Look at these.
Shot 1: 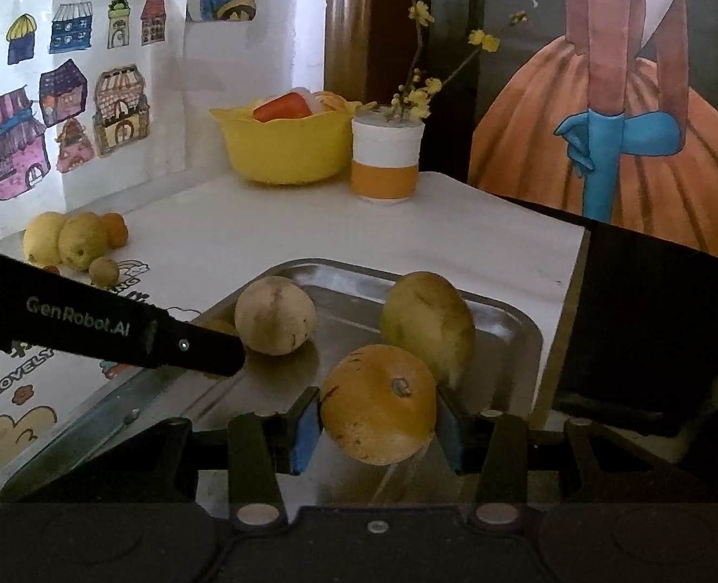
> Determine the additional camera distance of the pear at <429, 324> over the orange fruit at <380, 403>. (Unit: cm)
around 8.3 centimetres
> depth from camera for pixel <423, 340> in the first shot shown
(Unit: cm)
around 20.0 centimetres
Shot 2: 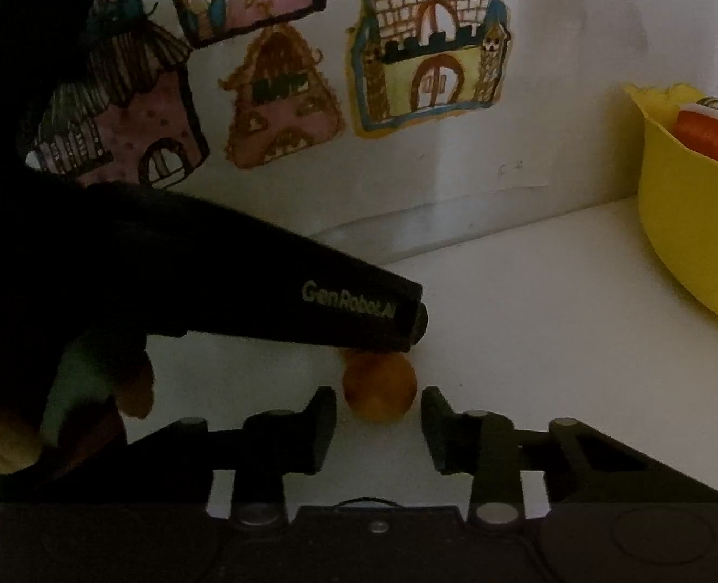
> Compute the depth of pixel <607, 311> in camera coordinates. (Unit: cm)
around 20.0 centimetres
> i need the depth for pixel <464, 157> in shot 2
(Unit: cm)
around 20.3 centimetres
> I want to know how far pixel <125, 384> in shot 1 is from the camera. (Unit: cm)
around 20.0 centimetres
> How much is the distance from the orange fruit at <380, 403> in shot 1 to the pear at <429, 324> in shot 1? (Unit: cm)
around 9.0 centimetres
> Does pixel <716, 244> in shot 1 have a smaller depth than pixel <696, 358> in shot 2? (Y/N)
N
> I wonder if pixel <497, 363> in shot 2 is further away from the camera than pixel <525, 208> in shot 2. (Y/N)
N
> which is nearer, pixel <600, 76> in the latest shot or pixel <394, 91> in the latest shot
pixel <394, 91> in the latest shot
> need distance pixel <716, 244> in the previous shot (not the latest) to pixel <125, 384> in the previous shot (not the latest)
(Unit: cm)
around 97.5 centimetres
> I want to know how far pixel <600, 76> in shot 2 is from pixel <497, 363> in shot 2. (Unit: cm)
around 19.0 centimetres
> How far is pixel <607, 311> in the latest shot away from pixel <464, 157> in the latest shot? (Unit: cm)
around 11.8 centimetres
